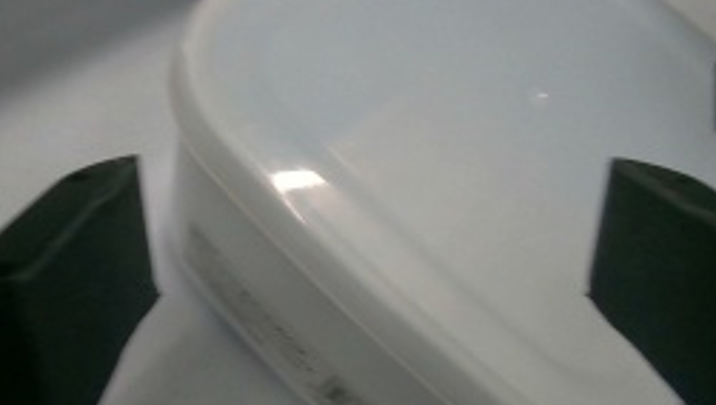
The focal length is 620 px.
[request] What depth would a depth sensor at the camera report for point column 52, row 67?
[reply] about 167 millimetres
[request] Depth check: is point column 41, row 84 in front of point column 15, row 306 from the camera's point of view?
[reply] no
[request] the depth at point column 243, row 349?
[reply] about 145 millimetres
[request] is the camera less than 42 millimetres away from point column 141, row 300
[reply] no
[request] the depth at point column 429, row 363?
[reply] about 99 millimetres
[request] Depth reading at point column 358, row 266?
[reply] about 99 millimetres
